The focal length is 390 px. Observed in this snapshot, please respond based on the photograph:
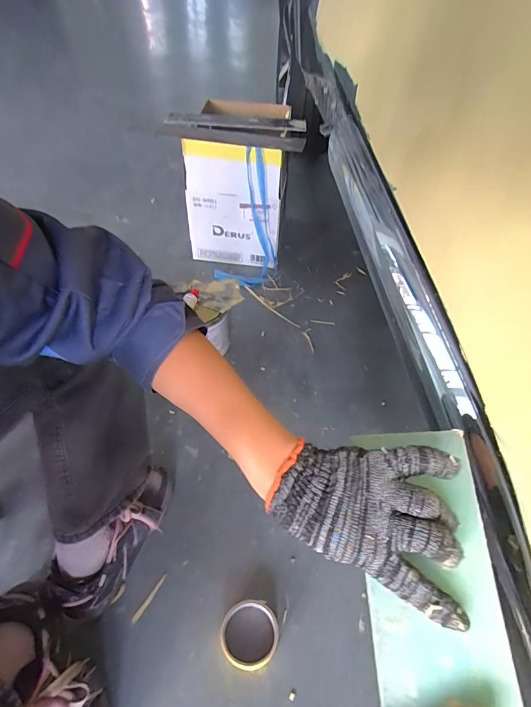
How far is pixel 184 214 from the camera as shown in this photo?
5.392 ft

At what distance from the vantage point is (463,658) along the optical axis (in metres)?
0.28

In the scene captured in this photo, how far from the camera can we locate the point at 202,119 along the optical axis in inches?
45.02

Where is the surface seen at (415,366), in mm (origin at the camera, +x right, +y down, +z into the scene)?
(203, 17, 523)

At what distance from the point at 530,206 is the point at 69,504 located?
0.86 m

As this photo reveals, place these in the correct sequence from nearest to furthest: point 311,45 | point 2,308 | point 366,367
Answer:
1. point 2,308
2. point 366,367
3. point 311,45

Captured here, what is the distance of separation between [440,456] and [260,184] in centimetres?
93.6

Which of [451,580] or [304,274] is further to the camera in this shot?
[304,274]

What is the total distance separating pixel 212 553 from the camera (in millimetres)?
682

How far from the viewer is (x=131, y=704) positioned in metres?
0.54

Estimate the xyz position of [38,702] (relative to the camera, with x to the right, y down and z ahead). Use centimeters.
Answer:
(-27.2, 41.9, 46.4)

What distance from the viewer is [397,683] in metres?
0.28

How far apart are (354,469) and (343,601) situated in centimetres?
46.3

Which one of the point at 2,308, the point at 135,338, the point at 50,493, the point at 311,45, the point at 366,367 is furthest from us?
the point at 311,45

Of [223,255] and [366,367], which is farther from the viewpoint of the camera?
[223,255]

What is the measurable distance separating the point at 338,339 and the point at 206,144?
61.6cm

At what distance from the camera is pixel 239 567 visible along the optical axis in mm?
669

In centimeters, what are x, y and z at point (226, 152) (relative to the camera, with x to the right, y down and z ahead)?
(-10.2, -52.6, 101.1)

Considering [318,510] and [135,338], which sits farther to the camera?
[135,338]

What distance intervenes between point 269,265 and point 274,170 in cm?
28.4

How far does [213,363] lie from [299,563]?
0.50m

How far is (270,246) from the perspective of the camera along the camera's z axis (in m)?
1.18

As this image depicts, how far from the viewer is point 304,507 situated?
306mm
